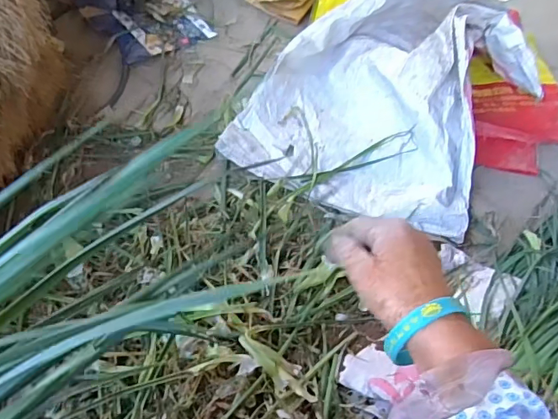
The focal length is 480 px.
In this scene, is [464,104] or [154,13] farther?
[154,13]

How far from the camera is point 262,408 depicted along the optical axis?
0.68 metres

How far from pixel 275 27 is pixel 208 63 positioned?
9.90 inches

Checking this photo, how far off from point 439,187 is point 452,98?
0.20 meters

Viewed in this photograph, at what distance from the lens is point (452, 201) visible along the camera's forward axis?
103.9 centimetres

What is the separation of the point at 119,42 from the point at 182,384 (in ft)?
2.94

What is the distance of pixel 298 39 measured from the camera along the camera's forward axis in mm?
1187

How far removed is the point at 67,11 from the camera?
50.43 inches

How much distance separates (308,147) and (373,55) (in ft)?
0.89

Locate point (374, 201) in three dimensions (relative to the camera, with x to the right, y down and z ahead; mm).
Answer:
(202, -14, 1039)

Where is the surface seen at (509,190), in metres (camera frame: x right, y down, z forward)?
(0.513, -0.040, 1.112)

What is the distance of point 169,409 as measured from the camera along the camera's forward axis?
65.4cm

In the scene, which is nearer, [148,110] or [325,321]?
[325,321]

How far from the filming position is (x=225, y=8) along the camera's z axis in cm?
138.3

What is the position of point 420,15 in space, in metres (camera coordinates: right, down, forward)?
(0.343, -0.468, 1.248)

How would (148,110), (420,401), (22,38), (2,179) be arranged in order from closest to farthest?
(420,401) < (22,38) < (2,179) < (148,110)

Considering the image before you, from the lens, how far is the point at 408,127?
3.596 feet

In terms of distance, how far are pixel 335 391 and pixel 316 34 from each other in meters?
0.83

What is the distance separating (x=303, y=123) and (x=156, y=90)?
0.36 meters

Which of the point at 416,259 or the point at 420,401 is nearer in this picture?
the point at 420,401

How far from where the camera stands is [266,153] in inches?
41.63

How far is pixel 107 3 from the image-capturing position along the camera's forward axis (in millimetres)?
1318

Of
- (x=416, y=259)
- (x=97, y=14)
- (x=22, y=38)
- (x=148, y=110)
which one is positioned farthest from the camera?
(x=97, y=14)
